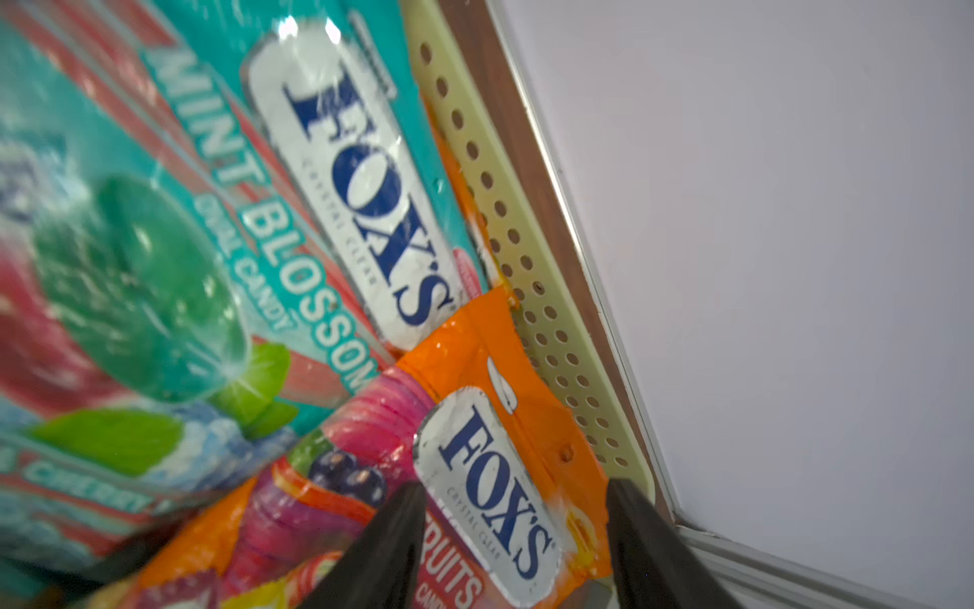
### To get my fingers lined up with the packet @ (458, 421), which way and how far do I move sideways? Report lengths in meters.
0.018 m left, approximately.

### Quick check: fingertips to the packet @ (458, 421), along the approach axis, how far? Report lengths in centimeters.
The packet @ (458, 421): 4.1 cm.

